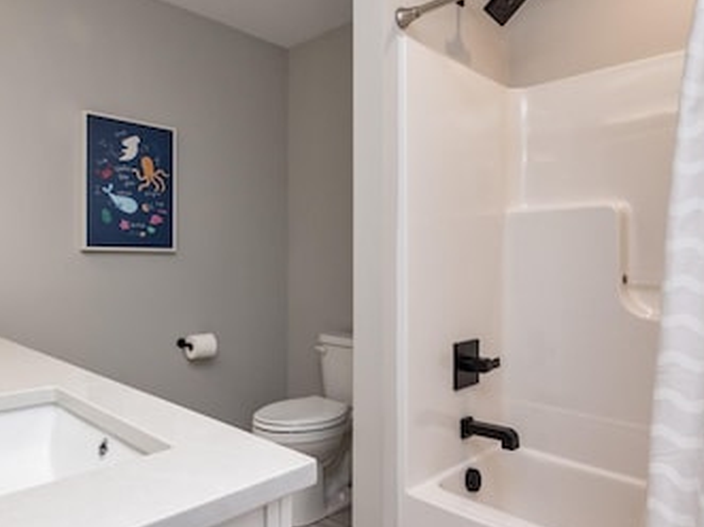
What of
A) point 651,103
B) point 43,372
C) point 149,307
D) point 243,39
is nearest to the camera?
point 43,372

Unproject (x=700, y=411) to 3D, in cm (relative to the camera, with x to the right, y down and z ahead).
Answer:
(68, 30, 113)

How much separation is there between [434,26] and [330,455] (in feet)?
5.37

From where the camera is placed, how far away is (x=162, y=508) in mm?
506

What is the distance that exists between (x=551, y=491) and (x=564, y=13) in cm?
169

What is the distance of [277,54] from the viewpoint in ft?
9.30

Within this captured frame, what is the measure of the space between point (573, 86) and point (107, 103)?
1.79 meters

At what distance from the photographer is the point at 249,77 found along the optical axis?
8.79 ft

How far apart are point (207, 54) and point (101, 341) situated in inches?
56.9

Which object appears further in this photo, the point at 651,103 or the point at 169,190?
the point at 169,190

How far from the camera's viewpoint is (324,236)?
2.70 m

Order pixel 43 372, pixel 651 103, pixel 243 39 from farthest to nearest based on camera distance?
pixel 243 39 > pixel 651 103 > pixel 43 372

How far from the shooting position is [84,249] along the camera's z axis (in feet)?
6.57

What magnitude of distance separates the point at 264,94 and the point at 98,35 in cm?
90

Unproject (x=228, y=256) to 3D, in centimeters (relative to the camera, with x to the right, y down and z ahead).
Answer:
(-64, -3, 256)

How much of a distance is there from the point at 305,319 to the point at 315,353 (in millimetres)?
192

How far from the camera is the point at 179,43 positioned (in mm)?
2360

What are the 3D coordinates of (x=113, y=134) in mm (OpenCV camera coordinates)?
(-1016, -539, 2089)

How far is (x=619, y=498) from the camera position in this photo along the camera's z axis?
1711 millimetres

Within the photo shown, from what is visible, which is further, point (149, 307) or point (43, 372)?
point (149, 307)

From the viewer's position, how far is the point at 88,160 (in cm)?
201

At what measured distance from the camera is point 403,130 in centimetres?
152

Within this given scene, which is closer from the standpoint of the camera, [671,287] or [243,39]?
[671,287]
